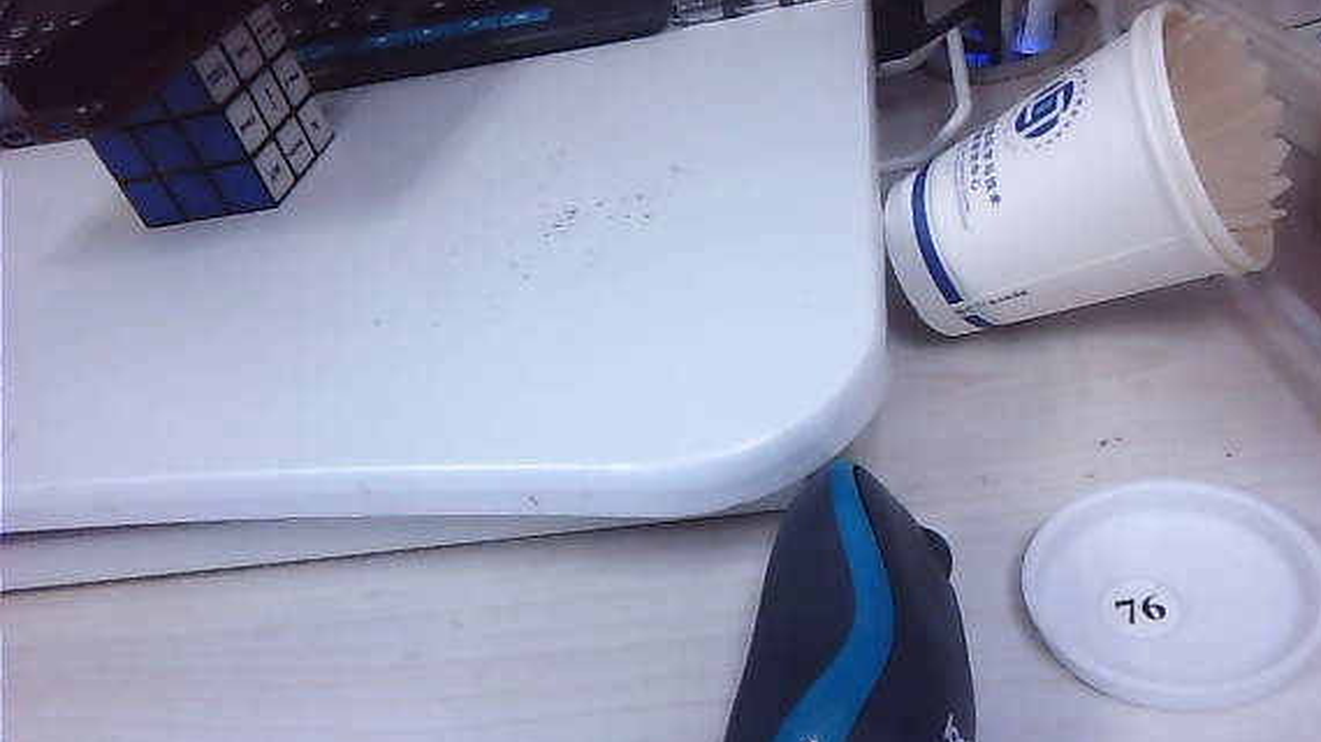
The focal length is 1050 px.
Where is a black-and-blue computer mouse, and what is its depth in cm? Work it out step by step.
Location: (854, 719)
Edges: (744, 668), (973, 725)
Apparent span = sqrt((973 - 744)^2 + (725 - 668)^2) = 236 px
True span: about 4.8 cm
Distance from the camera = focal length * true span / apparent span = 1050 * 4.8 / 236 = 21.4 cm
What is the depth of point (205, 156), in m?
0.382
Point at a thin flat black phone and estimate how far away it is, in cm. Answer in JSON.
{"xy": [137, 15], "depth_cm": 36.5}
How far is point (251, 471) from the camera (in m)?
0.278
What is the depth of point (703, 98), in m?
0.393
